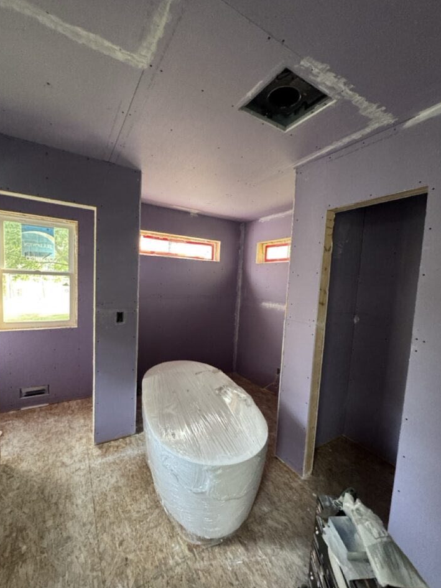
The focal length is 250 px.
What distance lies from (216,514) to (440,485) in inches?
44.7

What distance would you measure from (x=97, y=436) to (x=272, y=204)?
297 centimetres

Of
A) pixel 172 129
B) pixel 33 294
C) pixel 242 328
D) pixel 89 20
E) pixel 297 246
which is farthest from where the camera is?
pixel 242 328

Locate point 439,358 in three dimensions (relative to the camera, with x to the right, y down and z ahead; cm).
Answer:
(108, 32, 123)

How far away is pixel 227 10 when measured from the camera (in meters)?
0.88

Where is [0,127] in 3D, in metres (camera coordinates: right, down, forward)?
(-1.42, -1.07, 1.68)

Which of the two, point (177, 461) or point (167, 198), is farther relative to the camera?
point (167, 198)

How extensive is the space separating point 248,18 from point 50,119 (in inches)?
51.6

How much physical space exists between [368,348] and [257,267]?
1854 millimetres

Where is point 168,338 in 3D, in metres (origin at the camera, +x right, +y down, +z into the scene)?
(-0.73, 0.63, 3.53)

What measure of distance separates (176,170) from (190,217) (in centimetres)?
139

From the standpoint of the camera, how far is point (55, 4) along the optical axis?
34.7 inches

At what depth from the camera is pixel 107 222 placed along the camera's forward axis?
2.16 meters

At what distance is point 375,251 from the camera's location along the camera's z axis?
2303 mm

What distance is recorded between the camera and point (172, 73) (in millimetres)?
1151

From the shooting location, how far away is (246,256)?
12.9ft

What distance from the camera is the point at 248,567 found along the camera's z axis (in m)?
1.29

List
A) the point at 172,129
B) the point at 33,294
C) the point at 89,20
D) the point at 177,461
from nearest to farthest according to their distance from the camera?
the point at 89,20 → the point at 177,461 → the point at 172,129 → the point at 33,294

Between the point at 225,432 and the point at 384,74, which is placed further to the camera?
the point at 225,432

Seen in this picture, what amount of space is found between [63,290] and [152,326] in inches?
44.4

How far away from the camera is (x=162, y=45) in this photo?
1016 mm

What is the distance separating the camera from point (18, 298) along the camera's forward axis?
108 inches

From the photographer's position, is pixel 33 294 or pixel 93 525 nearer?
pixel 93 525
